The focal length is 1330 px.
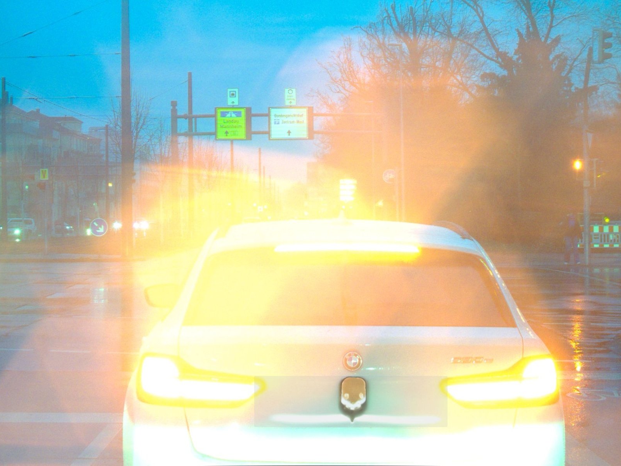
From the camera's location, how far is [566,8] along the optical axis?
54.5ft

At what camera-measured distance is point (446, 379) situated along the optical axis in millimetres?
4867

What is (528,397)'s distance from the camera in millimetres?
4880

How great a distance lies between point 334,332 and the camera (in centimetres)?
489

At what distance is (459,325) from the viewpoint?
16.1 ft

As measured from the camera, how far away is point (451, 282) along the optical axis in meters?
4.90

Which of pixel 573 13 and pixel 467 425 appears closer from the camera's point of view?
pixel 467 425

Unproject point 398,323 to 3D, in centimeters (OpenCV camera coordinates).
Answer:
(32, 33, 491)

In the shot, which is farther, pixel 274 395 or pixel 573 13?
pixel 573 13

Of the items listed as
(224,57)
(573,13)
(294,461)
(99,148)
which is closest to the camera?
(294,461)

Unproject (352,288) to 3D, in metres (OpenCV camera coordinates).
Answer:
(0.16, 0.20, 4.91)

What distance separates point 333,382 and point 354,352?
0.45 feet

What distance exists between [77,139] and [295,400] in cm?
4058

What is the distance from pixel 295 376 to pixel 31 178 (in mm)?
44922

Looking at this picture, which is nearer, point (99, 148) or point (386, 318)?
point (386, 318)

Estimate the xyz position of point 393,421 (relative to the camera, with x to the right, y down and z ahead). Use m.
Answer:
(0.30, 0.68, 4.83)

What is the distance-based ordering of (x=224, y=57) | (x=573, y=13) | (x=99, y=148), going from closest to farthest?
(x=573, y=13)
(x=99, y=148)
(x=224, y=57)

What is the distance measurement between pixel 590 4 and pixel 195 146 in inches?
2104

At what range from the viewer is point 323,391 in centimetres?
484

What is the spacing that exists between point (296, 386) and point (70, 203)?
4057cm

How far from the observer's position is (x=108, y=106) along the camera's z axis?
4466 cm

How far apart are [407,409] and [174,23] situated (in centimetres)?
6509

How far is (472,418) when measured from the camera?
4.91 metres
